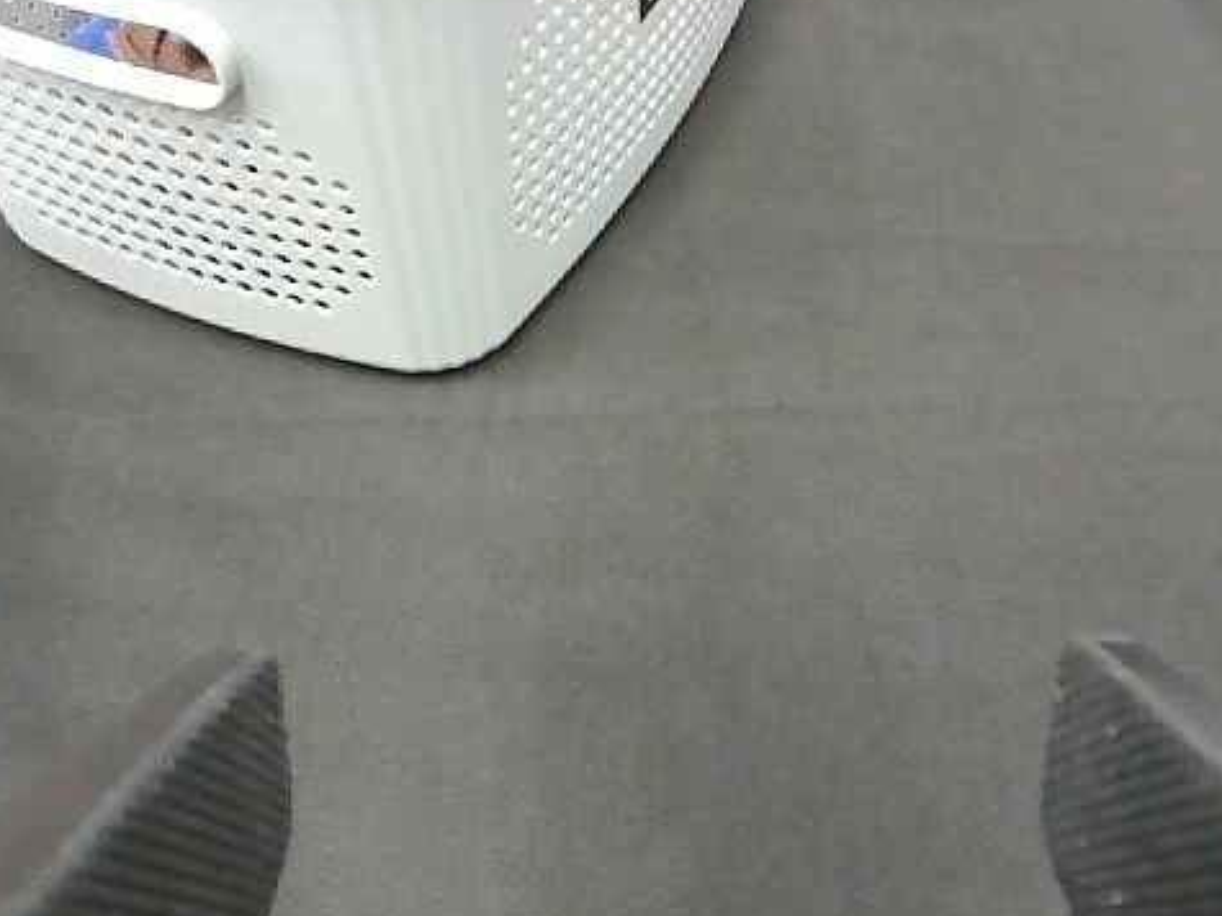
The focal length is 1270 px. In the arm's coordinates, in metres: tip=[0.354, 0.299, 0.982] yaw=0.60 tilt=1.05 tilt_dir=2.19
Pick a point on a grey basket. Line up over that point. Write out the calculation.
Grey basket: pixel (387, 201)
Where the gripper would land: below the image
Gap right in the image: about -0.090 m
Gap up in the image: about 0.257 m
Image right, in the arm's axes = (cos(yaw), sin(yaw)) = (cos(0.60), sin(0.60)) = (0.825, 0.565)
Image up, in the arm's axes = (-sin(yaw), cos(yaw)) = (-0.565, 0.825)
Move = gap right * image right + gap up * image up = -0.090 * (0.825, 0.565) + 0.257 * (-0.565, 0.825) = (-0.219, 0.161) m
Target = tip + move = (0.354, 0.299) + (-0.219, 0.161) = (0.135, 0.460) m
Distance to move = sqrt((-0.219)^2 + 0.161^2) = 0.272 m
Lined up before the move (within 0.02 m)? 0.272 >= 0.02, so no
